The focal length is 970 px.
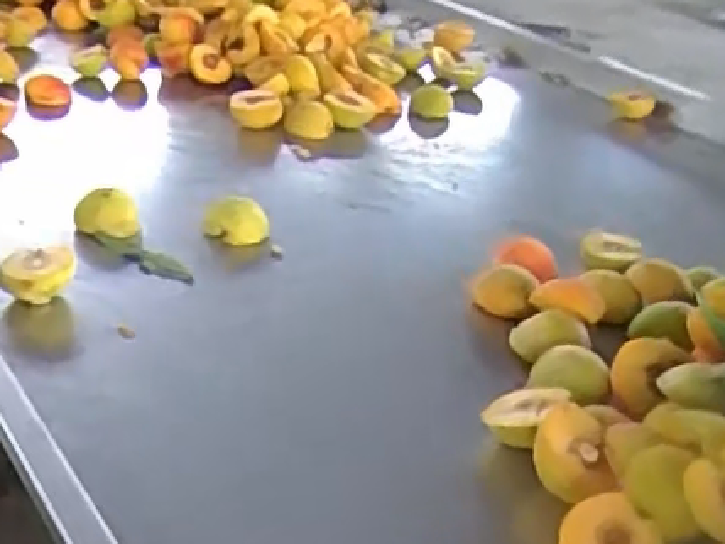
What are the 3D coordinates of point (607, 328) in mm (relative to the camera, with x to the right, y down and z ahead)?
(214, 50, 850)

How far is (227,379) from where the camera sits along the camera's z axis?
71.8cm

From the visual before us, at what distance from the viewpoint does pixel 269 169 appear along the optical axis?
3.800 ft

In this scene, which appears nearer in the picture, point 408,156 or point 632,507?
point 632,507

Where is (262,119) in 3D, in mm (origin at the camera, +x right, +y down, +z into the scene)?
(-128, -195, 1249)

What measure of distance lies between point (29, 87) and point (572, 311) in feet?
2.61

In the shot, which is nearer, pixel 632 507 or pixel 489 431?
pixel 632 507

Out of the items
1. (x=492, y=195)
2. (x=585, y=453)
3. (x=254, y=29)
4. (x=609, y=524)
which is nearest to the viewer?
(x=609, y=524)

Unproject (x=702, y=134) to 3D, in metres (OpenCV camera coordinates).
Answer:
(0.510, -0.206, 1.477)

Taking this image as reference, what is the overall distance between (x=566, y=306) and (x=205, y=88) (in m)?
0.74

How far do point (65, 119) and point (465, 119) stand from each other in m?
0.57

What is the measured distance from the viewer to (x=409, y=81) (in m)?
1.46

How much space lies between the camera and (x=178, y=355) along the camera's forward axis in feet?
2.46

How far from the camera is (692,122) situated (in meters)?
1.48

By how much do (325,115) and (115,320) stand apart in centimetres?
54.9

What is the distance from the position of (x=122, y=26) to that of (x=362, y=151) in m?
0.54

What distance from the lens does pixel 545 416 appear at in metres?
0.66

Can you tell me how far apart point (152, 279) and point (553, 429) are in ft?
1.30

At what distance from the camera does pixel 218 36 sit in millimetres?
1450

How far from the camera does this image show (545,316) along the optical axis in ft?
2.66

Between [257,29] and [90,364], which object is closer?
[90,364]

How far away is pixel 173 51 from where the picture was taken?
1.43 meters

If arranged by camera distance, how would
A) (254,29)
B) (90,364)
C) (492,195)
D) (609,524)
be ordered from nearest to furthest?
(609,524)
(90,364)
(492,195)
(254,29)
